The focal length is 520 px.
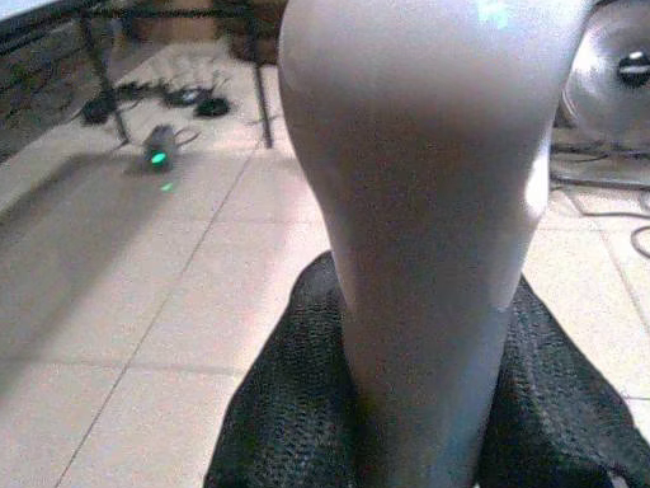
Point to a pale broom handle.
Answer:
(438, 189)

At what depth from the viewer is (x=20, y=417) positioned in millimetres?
964

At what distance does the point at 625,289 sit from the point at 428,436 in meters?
1.19

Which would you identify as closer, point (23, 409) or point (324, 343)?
point (324, 343)

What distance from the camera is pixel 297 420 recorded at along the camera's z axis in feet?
0.19

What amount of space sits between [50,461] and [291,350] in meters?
1.00

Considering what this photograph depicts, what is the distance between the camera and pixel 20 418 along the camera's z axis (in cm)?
96.2

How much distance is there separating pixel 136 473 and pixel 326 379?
0.93 metres

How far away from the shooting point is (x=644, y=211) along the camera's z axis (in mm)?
1264

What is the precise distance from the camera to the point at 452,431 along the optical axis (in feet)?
0.20

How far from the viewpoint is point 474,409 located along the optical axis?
6.0 centimetres

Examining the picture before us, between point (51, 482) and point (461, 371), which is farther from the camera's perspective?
point (51, 482)

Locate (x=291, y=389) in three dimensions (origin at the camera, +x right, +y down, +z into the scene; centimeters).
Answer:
(-0.4, 1.7, 6.0)

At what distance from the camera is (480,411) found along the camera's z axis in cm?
6.2

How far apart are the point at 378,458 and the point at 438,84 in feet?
0.15

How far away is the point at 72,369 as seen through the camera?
1039mm

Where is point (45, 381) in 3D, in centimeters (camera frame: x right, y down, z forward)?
(-53.1, 26.3, 102.0)
